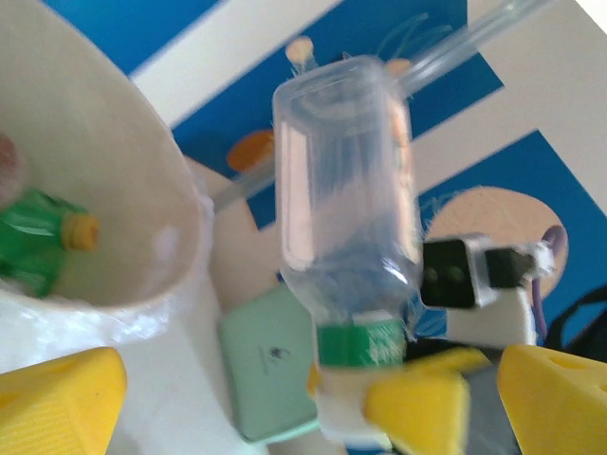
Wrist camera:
(1) Is it wrong to say the green lid isn't to the right of the yellow cap @ 81,227?
Solution: yes
(2) In this photo, which way should my eyes move to go from the yellow cap @ 81,227 to the green lid, right or left?
Solution: right
(3) Which fits the blank to make this false, farther from or closer to: 'the yellow cap @ 81,227 is ___ the camera than the green lid'?
Solution: closer to
(4) A rangefinder aimed at the yellow cap @ 81,227 accidentally measured the green lid instead. Is the resulting reading for the yellow cap @ 81,227 too low or too high?
Solution: too low
